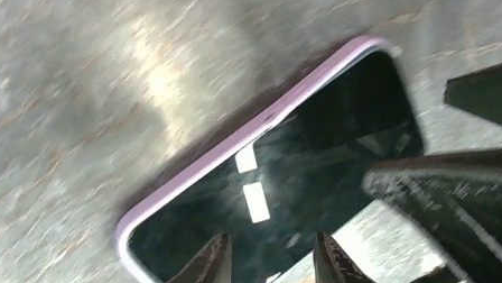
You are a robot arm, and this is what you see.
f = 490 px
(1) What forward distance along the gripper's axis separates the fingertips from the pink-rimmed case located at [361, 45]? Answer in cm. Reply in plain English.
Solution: Moving straight along its axis, the tool tip reaches the level of the pink-rimmed case located at [361, 45] after 11.3 centimetres.
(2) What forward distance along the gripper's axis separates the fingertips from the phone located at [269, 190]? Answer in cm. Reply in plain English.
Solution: Moving straight along its axis, the tool tip reaches the level of the phone located at [269, 190] after 6.7 centimetres.
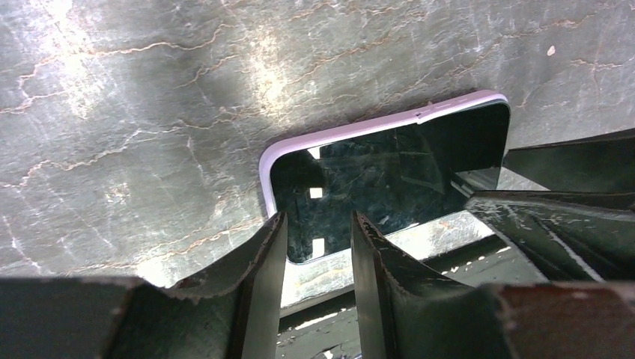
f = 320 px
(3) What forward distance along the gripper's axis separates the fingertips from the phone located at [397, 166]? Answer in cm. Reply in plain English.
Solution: Moving straight along its axis, the tool tip reaches the level of the phone located at [397, 166] after 4.2 centimetres.
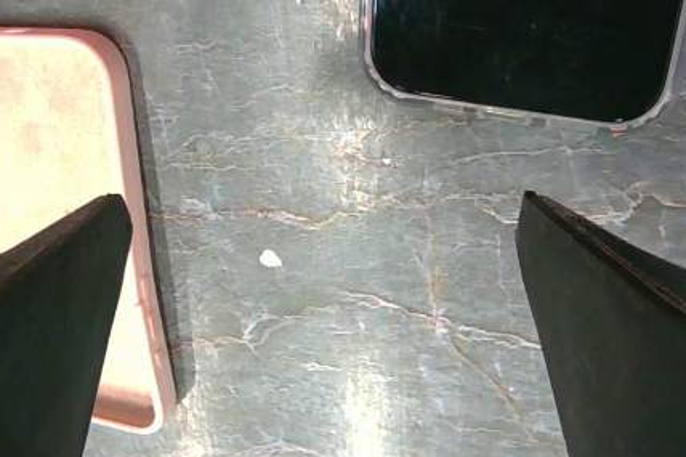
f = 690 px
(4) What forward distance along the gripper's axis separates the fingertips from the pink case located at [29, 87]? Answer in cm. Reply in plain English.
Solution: Moving straight along its axis, the tool tip reaches the level of the pink case located at [29, 87] after 7.7 centimetres.
